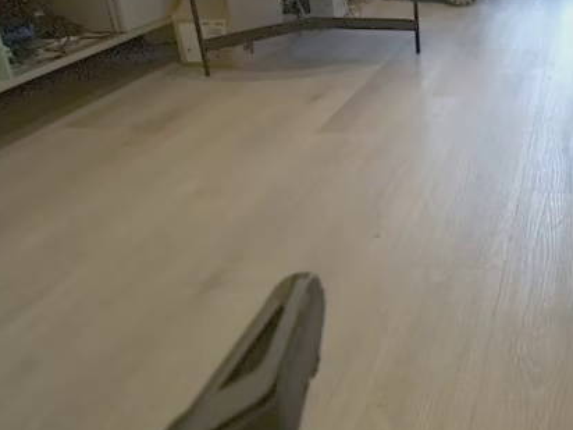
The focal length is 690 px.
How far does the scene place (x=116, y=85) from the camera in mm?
2469

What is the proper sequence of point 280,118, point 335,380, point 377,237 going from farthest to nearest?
point 280,118
point 377,237
point 335,380

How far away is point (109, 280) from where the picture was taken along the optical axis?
1.28 metres

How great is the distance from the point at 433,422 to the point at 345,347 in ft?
0.64

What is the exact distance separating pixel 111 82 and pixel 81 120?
1.294 feet

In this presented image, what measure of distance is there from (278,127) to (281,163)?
256mm

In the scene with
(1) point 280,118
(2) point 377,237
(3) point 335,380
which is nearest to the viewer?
(3) point 335,380

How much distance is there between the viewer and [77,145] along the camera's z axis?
1969 millimetres

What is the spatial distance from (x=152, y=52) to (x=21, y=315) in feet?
5.91

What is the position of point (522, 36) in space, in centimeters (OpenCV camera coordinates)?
(86.9, -66.8, 245.2)

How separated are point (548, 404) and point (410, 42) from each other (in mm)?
1977

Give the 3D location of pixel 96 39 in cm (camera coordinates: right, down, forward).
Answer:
(-56.5, -54.0, 228.2)

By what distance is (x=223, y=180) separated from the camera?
1.60m

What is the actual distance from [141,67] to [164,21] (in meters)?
0.23

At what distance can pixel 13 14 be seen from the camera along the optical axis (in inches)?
90.87

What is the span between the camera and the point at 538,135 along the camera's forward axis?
1.56m

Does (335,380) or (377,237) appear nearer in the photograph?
(335,380)

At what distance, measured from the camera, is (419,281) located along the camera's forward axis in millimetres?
1090

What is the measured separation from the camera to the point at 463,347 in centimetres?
92.6

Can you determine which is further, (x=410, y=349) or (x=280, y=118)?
(x=280, y=118)

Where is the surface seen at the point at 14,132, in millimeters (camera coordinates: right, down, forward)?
(-738, -234, 2142)

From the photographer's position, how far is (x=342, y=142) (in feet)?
5.61

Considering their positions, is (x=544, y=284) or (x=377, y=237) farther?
(x=377, y=237)
